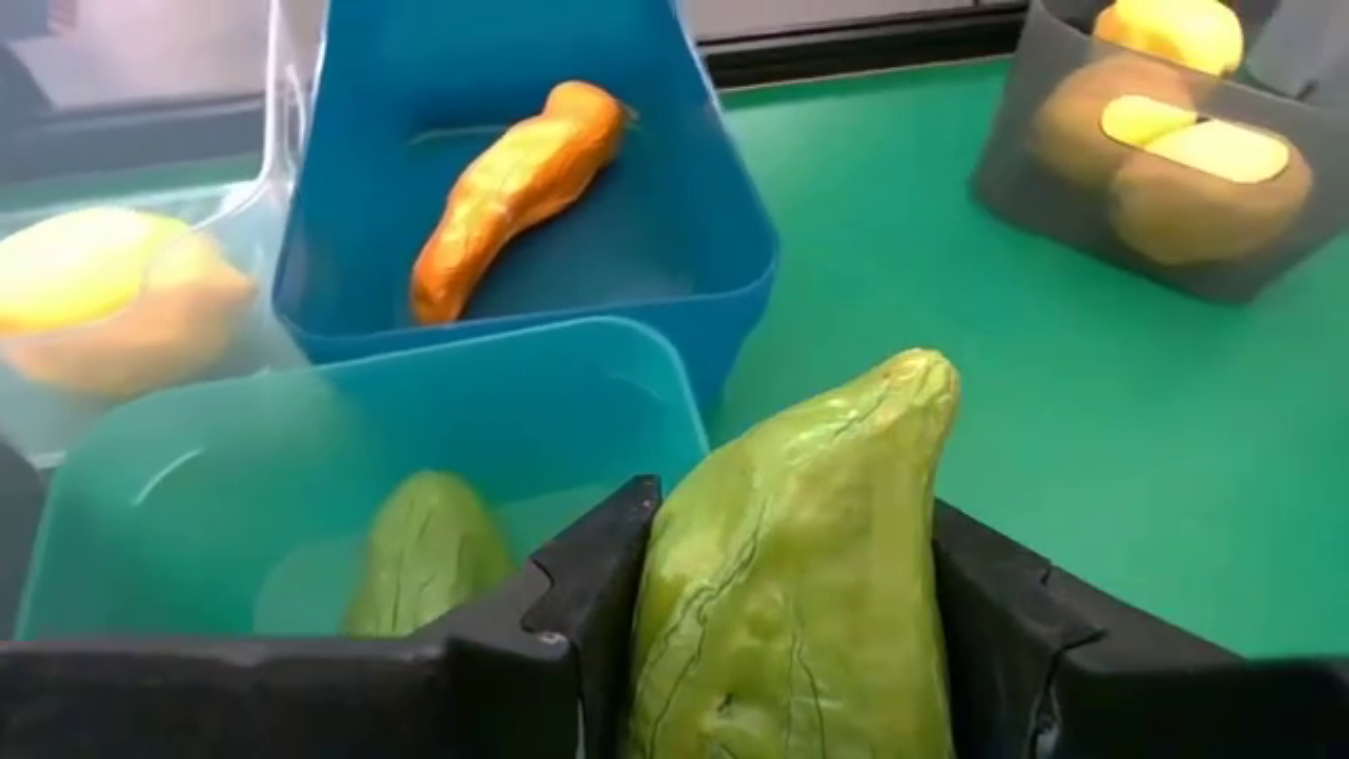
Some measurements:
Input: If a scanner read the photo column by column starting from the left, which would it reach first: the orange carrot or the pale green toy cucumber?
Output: the orange carrot
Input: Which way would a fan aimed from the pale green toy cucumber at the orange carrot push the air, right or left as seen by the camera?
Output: left
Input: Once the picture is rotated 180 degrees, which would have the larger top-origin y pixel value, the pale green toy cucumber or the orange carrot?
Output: the orange carrot
